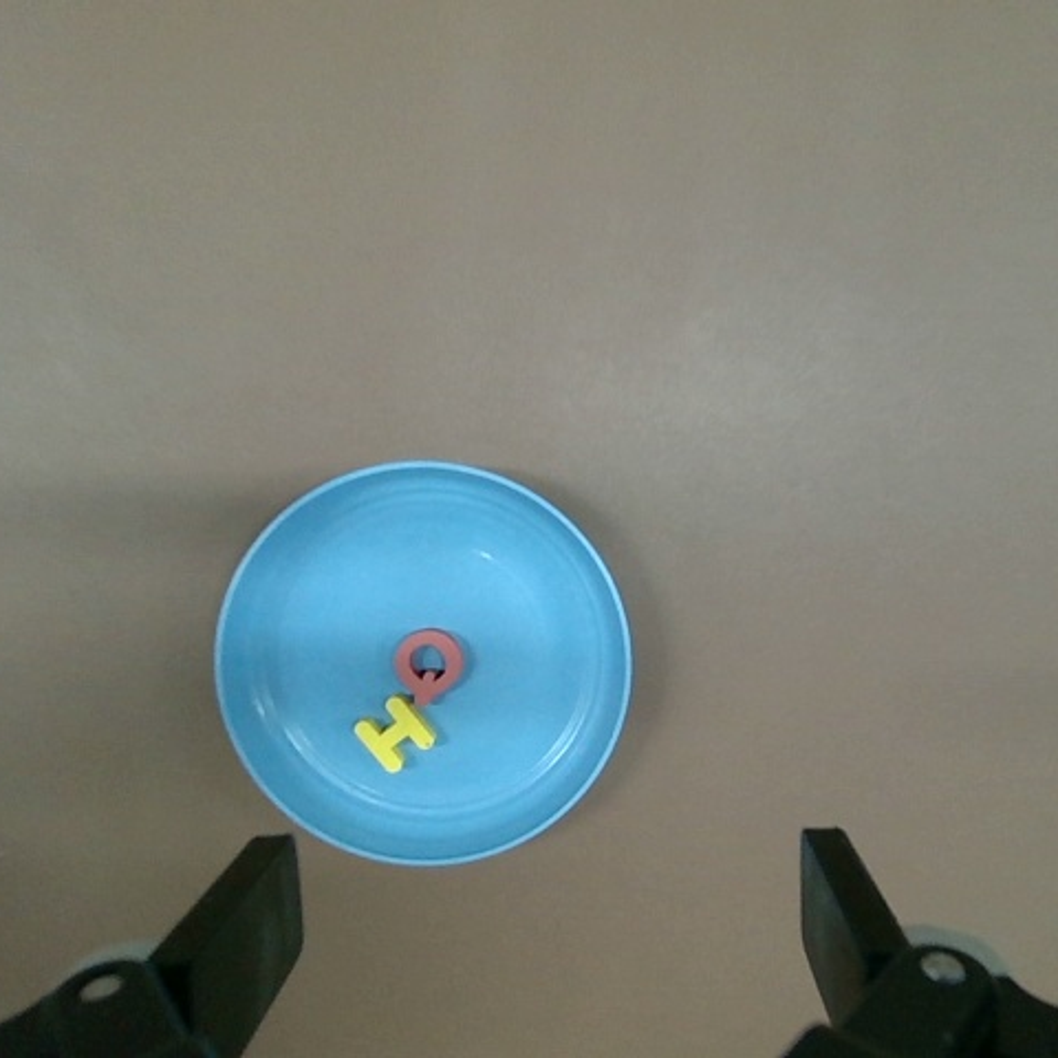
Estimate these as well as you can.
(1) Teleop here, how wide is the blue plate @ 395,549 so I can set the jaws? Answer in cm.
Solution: 19.7
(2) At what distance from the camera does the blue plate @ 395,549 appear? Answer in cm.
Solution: 41.7
